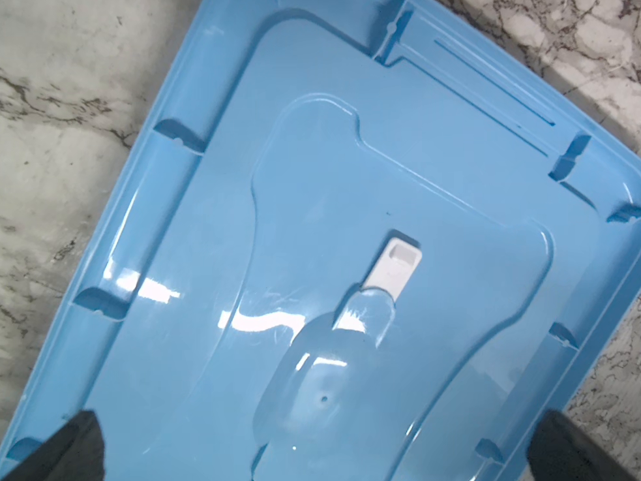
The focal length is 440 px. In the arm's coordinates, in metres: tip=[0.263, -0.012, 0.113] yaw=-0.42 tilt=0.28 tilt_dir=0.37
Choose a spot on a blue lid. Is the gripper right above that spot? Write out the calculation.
Blue lid: pixel (372, 254)
Going straight down, the gripper lands at: (262, 247)
Error right in the image ≈ 0.051 m
Error up in the image ≈ -0.008 m
Image right, in the arm's axes = (cos(yaw), sin(yaw)) = (cos(-0.42), sin(-0.42)) = (0.913, -0.408)
Image up, in the arm's axes = (-sin(yaw), cos(yaw)) = (0.408, 0.913)
Move = error right · image right + error up · image up = 0.051 · (0.913, -0.408) + (-0.008) · (0.408, 0.913) = (0.043, -0.028) m
Target = tip + move = (0.263, -0.012) + (0.043, -0.028) = (0.306, -0.040) m
Distance to move = √(0.043² + (-0.028)²) = 0.051 m
Lined up (within 0.02 m)? 0.051 ≥ 0.02, so no
